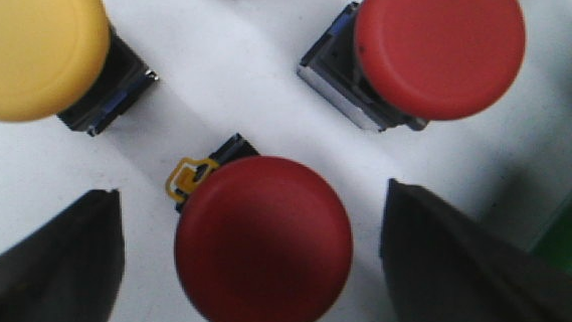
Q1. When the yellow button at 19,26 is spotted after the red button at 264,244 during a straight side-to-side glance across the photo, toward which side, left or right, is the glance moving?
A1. Left.

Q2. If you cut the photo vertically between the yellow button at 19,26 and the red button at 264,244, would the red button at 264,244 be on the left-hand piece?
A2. No.

